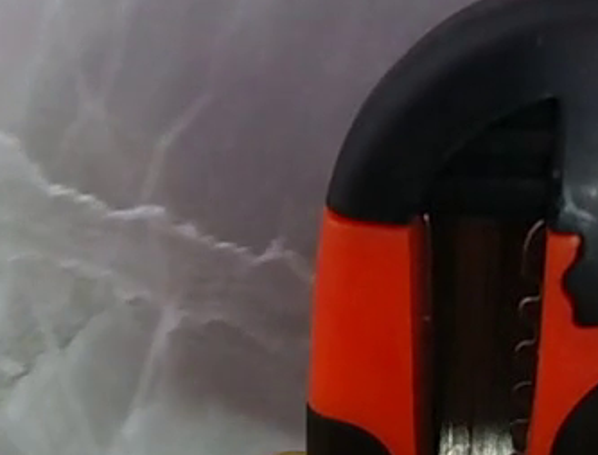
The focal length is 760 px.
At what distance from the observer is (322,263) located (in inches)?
2.72

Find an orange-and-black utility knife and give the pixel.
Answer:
(528, 279)

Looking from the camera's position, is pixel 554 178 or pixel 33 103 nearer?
pixel 554 178

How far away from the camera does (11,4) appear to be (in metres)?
0.10

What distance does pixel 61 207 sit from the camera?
11.0cm

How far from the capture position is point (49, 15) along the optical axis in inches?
3.97

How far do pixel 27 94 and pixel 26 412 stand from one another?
5.9 cm

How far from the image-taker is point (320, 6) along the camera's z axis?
0.09m

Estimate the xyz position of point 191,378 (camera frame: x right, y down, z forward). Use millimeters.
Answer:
(-17, 23, 112)

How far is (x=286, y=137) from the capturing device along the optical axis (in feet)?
0.31

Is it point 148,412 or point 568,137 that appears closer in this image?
point 568,137

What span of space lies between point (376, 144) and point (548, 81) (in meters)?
0.01

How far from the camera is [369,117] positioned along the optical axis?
6.3cm

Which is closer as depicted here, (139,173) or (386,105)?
(386,105)

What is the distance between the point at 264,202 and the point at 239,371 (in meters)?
0.03

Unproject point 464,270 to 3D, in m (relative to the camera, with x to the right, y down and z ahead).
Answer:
(0.016, 0.004, 0.072)

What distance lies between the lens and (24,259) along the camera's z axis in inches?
4.59
